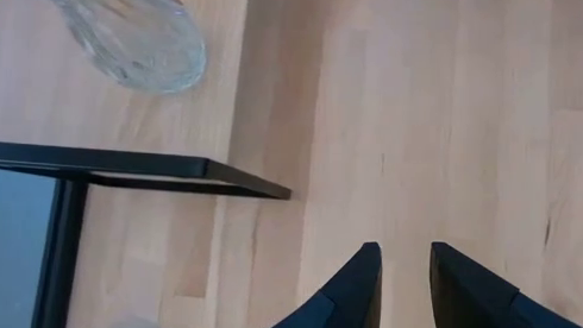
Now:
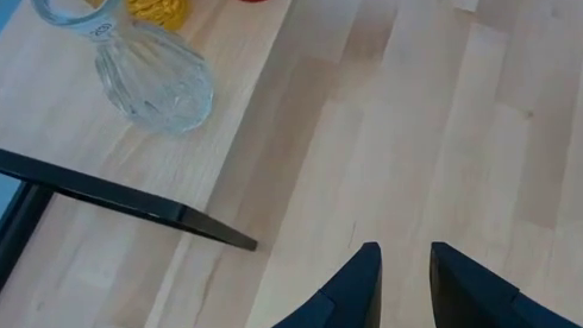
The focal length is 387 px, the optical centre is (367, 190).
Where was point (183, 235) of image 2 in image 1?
[218, 198]
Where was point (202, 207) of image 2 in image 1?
[225, 159]
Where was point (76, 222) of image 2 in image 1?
[117, 207]
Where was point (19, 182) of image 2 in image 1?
[54, 181]
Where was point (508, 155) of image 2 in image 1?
[532, 41]
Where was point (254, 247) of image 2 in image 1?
[288, 196]
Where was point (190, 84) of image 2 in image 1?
[176, 33]
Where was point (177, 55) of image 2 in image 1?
[151, 1]
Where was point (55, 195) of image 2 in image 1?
[90, 187]
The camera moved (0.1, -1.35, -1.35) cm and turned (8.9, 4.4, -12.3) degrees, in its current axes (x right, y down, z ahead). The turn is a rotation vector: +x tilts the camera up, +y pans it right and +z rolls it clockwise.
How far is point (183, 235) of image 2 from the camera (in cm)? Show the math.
Same point in image 1: (218, 198)
Lens distortion: small
Corrected for the turn = (218, 198) rotated by (-8.9, -4.4, 12.3) degrees = (177, 223)
Shift in y = 223 - 235 = -12 px
Pixels from centre = 223 - 190 = 33 px
Depth = (focal length * move down - pixels from centre * move ahead) / shift = (387 * (-1.35) - 33 * (-1.35)) / (-12) = (-522.45 - (-44.55)) / (-12) = -477.9 / (-12) = 39.8 cm
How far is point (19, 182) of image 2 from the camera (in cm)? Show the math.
Same point in image 1: (54, 181)
Lens distortion: small
Corrected for the turn = (54, 181) rotated by (-8.9, -4.4, 12.3) degrees = (7, 168)
Shift in y = 168 - 182 = -14 px
Pixels from centre = 168 - 190 = -22 px
Depth = (focal length * move down - pixels from centre * move ahead) / shift = (387 * (-1.35) - (-22) * (-1.35)) / (-14) = (-522.45 - 29.7) / (-14) = -552.15 / (-14) = 39.4 cm
